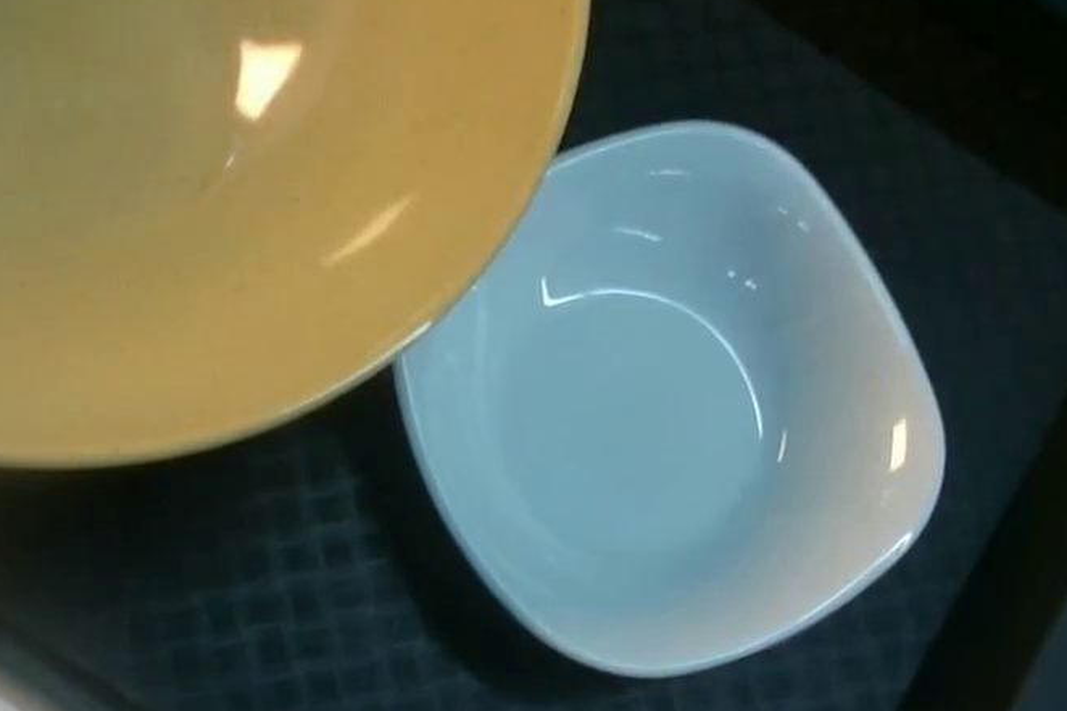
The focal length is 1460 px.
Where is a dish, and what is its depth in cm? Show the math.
Pixel: (672, 416)
Edges: (449, 525), (879, 280)
Span in pixels = √((879 − 449)² + (525 − 280)²) = 495 px
Physical span ≈ 13.1 cm
Distance from the camera = focal length × physical span ÷ span in pixels = 1460 × 13.1 ÷ 495 = 38.6 cm
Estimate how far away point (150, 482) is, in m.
0.364
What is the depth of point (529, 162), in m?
0.305
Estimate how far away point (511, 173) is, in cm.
30.7
